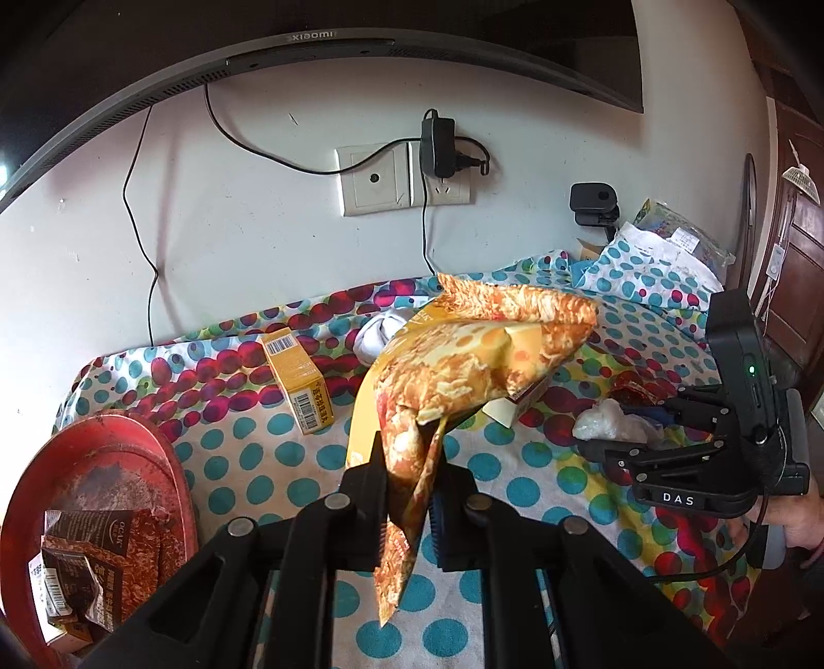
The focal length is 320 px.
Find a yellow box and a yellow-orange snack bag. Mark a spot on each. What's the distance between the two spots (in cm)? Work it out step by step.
Yellow box: at (298, 377), depth ~ 22.2 cm
Yellow-orange snack bag: at (418, 384), depth ~ 9.1 cm
Gap across the image ~ 8.3 cm
Depth gap = 22.2 - 9.1 = 13.1 cm
Distance = sqrt(gap across the image**2 + depth gap**2) = sqrt(8.3**2 + 13.1**2) = 15.5 cm
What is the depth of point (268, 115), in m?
0.244
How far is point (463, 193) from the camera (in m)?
0.370
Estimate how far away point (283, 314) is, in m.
0.368
